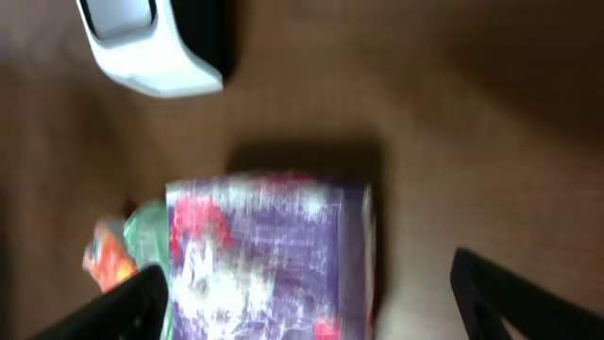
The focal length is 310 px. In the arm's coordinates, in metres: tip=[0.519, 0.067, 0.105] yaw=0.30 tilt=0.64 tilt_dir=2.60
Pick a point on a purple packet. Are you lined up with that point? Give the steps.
Purple packet: pixel (269, 255)
Spot straight below the gripper: (365, 236)
Offset right in the image ≈ -0.042 m
Offset up in the image ≈ -0.008 m
Image right, in the arm's axes = (cos(yaw), sin(yaw)) = (cos(0.30), sin(0.30)) = (0.955, 0.296)
Image up, in the arm's axes = (-sin(yaw), cos(yaw)) = (-0.296, 0.955)
Move = offset right · image right + offset up · image up = -0.042 · (0.955, 0.296) + (-0.008) · (-0.296, 0.955) = (-0.038, -0.020) m
Goal = tip + move = (0.519, 0.067) + (-0.038, -0.020) = (0.481, 0.047) m
Distance to move = √((-0.038)² + (-0.020)²) = 0.043 m
Lined up (within 0.02 m)? 0.043 ≥ 0.02, so no
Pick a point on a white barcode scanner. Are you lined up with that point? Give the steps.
White barcode scanner: pixel (152, 42)
Spot straight below the gripper: (365, 236)
Offset right in the image ≈ -0.125 m
Offset up in the image ≈ 0.116 m
Image right, in the arm's axes = (cos(yaw), sin(yaw)) = (cos(0.30), sin(0.30)) = (0.955, 0.296)
Image up, in the arm's axes = (-sin(yaw), cos(yaw)) = (-0.296, 0.955)
Move = offset right · image right + offset up · image up = -0.125 · (0.955, 0.296) + 0.116 · (-0.296, 0.955) = (-0.154, 0.074) m
Goal = tip + move = (0.519, 0.067) + (-0.154, 0.074) = (0.365, 0.141) m
Distance to move = √((-0.154)² + 0.074²) = 0.171 m
Lined up (within 0.02 m)? 0.171 ≥ 0.02, so no
